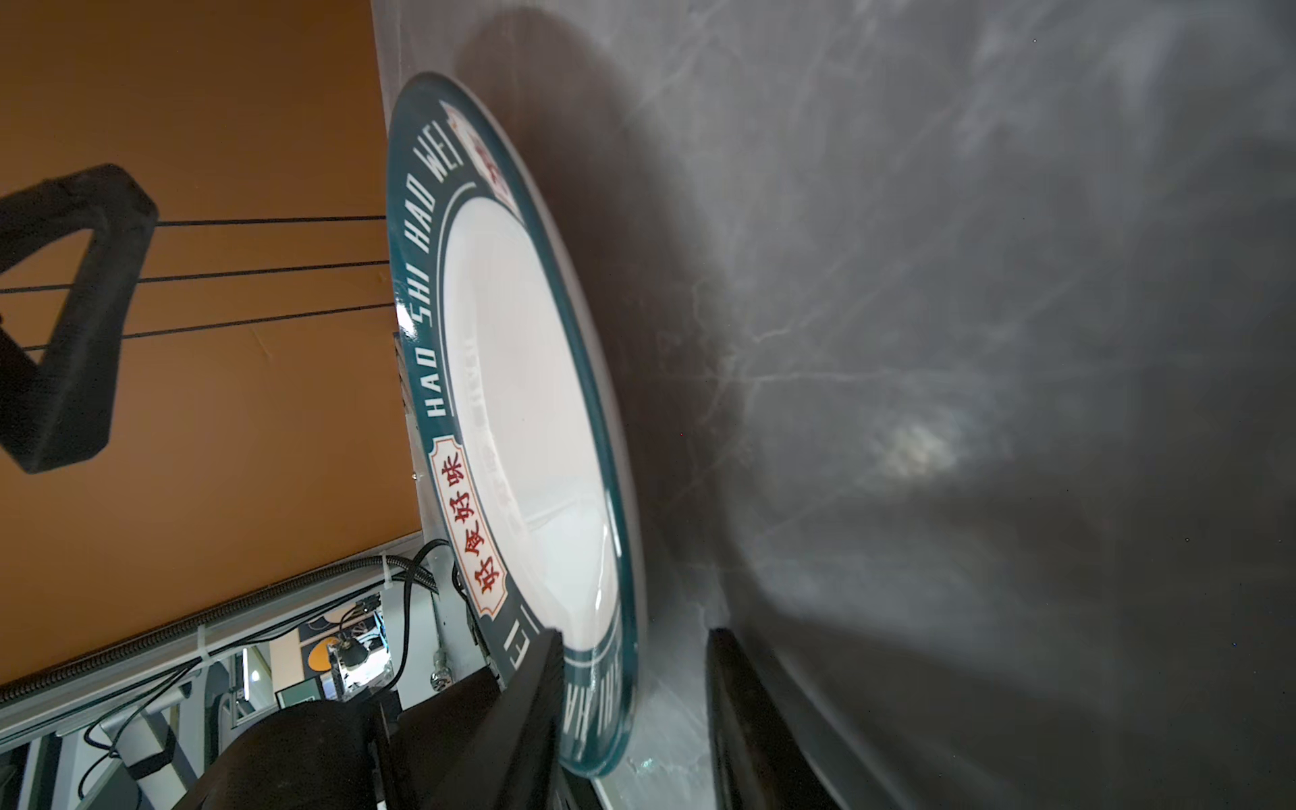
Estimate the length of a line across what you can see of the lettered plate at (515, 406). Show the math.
Actual size ~ 15.8 cm
Edge pixels: (426, 74), (608, 771)
Size in pixels = sqrt((608 - 426)**2 + (771 - 74)**2) = 720 px
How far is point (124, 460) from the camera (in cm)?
35.3
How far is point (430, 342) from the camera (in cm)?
21.4
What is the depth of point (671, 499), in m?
0.103
